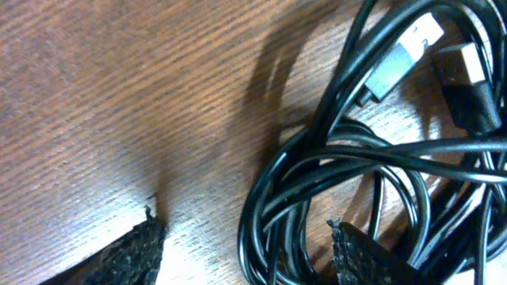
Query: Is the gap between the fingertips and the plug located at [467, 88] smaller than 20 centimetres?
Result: yes
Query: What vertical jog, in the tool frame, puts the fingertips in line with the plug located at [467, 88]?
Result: 5.2 centimetres up
